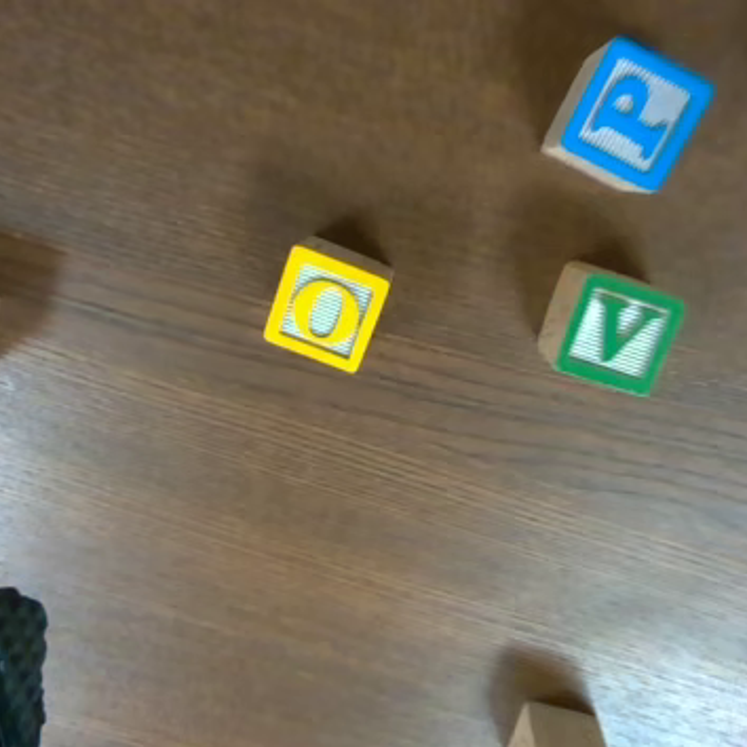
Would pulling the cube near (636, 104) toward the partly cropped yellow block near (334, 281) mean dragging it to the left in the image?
yes
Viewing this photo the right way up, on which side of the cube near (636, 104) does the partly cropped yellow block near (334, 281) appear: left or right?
left
